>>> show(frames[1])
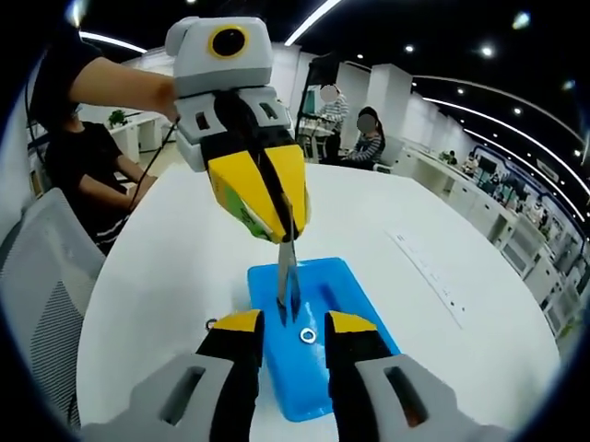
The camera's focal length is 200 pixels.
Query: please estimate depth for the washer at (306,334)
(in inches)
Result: 7.9 inches
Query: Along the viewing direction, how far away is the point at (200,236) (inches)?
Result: 12.2 inches
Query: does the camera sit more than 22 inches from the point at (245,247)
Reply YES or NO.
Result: NO
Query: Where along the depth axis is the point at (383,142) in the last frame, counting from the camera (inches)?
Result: 71.1 inches
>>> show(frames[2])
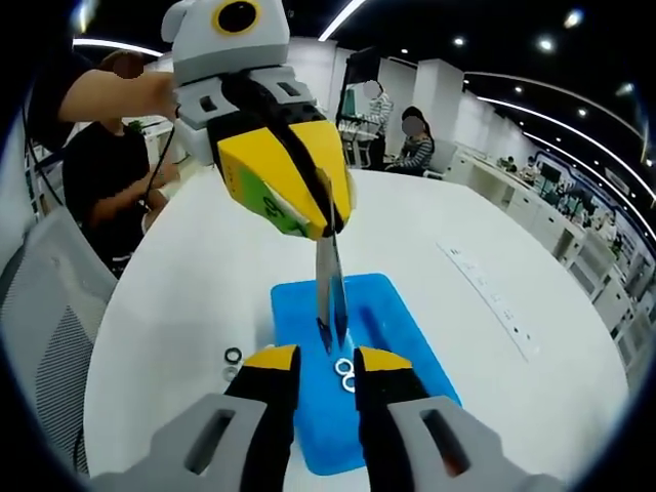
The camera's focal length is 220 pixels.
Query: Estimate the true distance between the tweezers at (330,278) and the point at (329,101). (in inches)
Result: 184.4 inches
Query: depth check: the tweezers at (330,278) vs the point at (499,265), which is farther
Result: The point at (499,265)
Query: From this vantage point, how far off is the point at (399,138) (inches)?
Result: 149.3 inches
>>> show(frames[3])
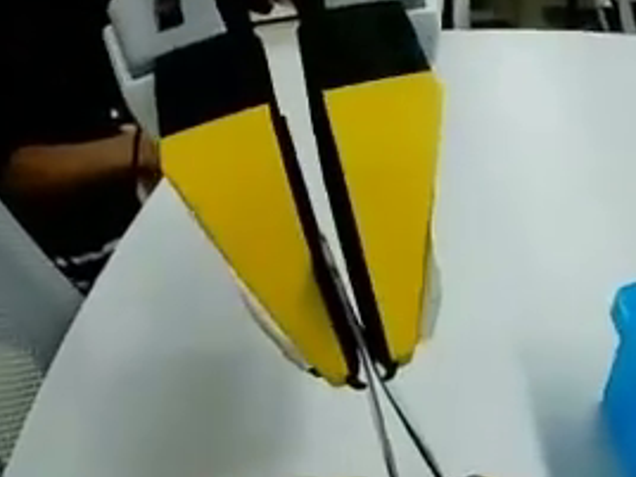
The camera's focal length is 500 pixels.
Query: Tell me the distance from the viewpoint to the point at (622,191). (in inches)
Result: 10.7 inches
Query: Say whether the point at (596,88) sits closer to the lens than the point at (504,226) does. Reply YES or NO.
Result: NO
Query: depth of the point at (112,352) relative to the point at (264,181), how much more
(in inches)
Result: 6.2 inches
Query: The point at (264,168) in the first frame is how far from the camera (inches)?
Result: 4.0 inches
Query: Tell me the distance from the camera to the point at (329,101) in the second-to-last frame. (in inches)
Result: 144.1 inches
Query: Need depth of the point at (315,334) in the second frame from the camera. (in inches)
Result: 8.5 inches
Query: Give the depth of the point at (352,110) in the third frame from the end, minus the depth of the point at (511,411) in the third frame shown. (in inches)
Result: 145.0 inches
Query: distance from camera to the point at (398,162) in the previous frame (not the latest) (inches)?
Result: 77.2 inches
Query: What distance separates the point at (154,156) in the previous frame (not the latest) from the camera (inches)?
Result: 89.5 inches
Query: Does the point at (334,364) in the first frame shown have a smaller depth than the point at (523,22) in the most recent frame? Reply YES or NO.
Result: YES
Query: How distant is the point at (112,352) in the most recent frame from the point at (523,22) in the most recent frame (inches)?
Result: 114.7 inches
